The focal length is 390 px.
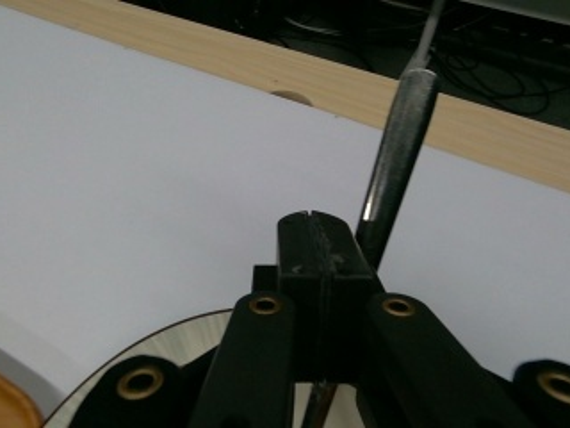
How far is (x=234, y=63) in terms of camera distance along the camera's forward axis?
0.36 metres

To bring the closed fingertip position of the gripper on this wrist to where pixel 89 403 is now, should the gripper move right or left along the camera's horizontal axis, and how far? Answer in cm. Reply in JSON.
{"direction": "left", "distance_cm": 3.1}

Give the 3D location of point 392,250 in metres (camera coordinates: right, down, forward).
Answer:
(0.060, 0.021, 0.220)

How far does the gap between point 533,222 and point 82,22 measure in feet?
1.46

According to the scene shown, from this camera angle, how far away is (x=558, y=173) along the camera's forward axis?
290 mm

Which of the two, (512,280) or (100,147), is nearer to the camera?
(512,280)

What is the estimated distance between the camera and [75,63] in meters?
0.32

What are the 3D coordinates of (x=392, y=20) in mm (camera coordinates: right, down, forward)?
(444, -800, 1611)

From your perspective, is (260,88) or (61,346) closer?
(61,346)

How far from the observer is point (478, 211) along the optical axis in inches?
9.40

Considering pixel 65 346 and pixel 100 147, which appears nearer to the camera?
pixel 65 346

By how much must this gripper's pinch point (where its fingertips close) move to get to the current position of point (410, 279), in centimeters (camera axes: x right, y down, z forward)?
(6.3, 2.8, 9.7)

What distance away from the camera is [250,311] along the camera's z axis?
0.230ft

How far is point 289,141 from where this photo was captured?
270 mm

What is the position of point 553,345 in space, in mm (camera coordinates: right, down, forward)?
(131, 64, 193)

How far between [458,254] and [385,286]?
49mm

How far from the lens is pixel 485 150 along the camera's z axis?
0.30 metres

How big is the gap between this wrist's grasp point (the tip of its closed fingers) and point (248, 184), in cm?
14.0

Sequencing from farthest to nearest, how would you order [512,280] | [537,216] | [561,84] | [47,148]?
[561,84]
[47,148]
[537,216]
[512,280]

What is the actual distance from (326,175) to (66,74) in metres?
0.24

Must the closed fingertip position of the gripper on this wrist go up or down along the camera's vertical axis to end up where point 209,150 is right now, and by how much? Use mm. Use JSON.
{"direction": "up", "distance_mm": 50}

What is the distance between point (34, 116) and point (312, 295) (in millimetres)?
295

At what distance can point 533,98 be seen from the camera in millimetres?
1391

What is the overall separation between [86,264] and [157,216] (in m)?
0.05

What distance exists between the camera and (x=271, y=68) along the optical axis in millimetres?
359

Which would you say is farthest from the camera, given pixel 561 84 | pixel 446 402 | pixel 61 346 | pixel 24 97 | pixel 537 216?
pixel 561 84

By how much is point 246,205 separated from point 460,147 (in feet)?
0.59
